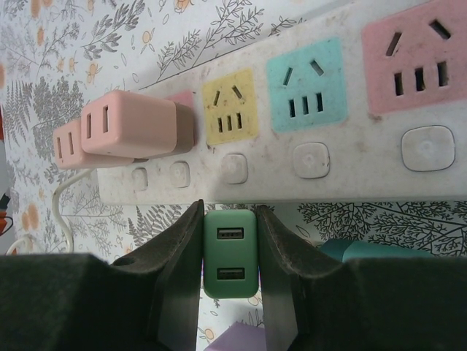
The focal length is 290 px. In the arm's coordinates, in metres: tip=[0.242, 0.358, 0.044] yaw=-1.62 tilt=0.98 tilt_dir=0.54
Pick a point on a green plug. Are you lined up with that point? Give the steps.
Green plug: pixel (230, 252)
Going straight down, the gripper lands at: (235, 210)
Gap right in the picture ≈ 0.013 m
Gap up in the picture ≈ -0.014 m
Picture right, in the arm's axes = (cos(yaw), sin(yaw)) = (cos(-1.62), sin(-1.62)) = (-0.049, -0.999)
Picture up, in the arm's axes = (-sin(yaw), cos(yaw)) = (0.999, -0.049)
Move = gap right × picture right + gap up × picture up = 0.013 × (-0.049, -0.999) + (-0.014) × (0.999, -0.049) = (-0.015, -0.012) m
Goal = tip + move = (0.242, 0.358) + (-0.015, -0.012) = (0.227, 0.346) m
Distance to move = √((-0.015)² + (-0.012)²) = 0.019 m
Lined up (within 0.02 m)? 0.019 < 0.02, so yes
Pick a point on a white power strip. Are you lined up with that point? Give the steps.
White power strip: pixel (350, 164)
Going straight down, the gripper lands at: (235, 210)
Gap right in the picture ≈ 0.058 m
Gap up in the picture ≈ 0.027 m
Picture right, in the arm's axes = (cos(yaw), sin(yaw)) = (cos(-1.62), sin(-1.62)) = (-0.049, -0.999)
Picture up, in the arm's axes = (-sin(yaw), cos(yaw)) = (0.999, -0.049)
Move = gap right × picture right + gap up × picture up = 0.058 × (-0.049, -0.999) + 0.027 × (0.999, -0.049) = (0.024, -0.059) m
Goal = tip + move = (0.242, 0.358) + (0.024, -0.059) = (0.266, 0.299) m
Distance to move = √(0.024² + (-0.059)²) = 0.064 m
Lined up (within 0.02 m)? 0.064 ≥ 0.02, so no
